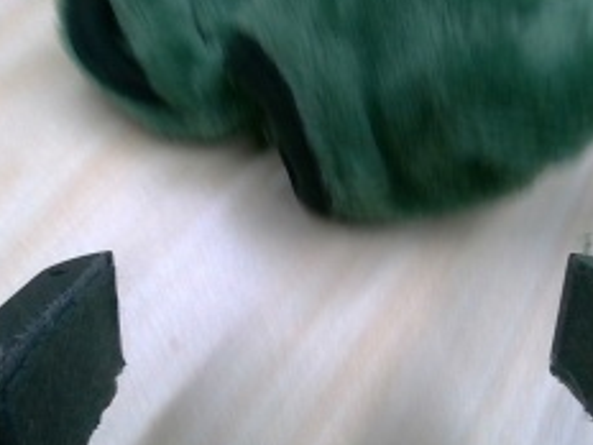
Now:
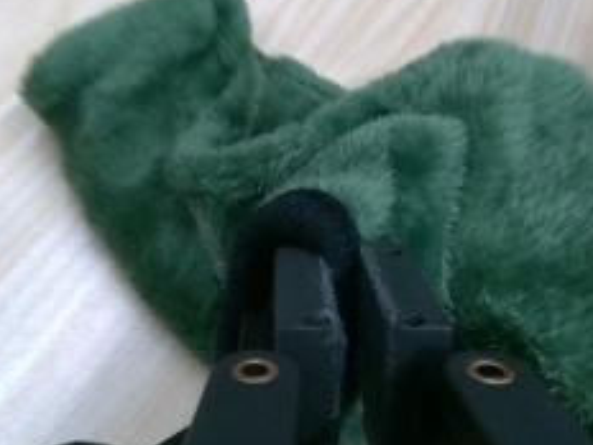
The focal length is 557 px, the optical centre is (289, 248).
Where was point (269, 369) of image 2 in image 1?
on the gripper
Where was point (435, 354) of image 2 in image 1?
on the gripper
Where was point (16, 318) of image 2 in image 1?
out of view
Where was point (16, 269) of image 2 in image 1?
out of view
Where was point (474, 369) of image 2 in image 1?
on the gripper
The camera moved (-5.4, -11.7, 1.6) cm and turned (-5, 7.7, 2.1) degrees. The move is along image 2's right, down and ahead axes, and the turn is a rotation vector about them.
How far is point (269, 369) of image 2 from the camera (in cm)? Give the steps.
Match in image 1: it moves with the camera, so can't triangulate
Estimated depth ≈ 7.2 cm
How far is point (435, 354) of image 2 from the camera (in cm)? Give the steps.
Match in image 1: it moves with the camera, so can't triangulate
Estimated depth ≈ 7.7 cm
